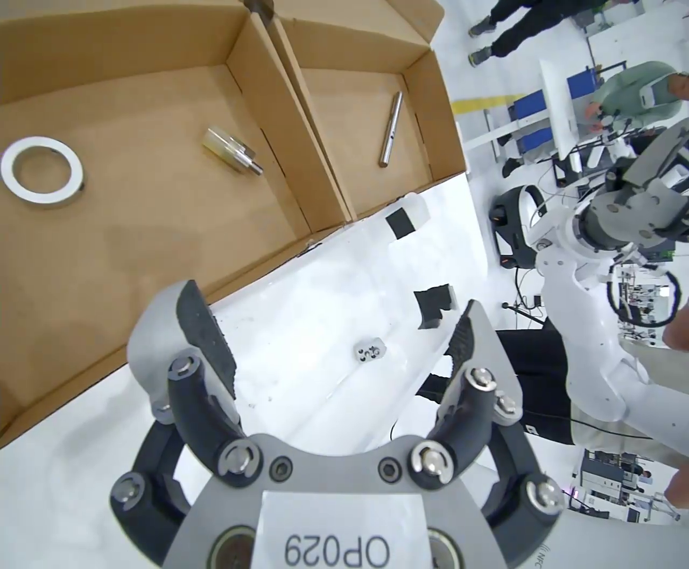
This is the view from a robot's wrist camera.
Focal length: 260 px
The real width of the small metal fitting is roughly 2.6 cm.
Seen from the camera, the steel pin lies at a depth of 40.6 cm.
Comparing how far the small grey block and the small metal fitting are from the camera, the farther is the small grey block.
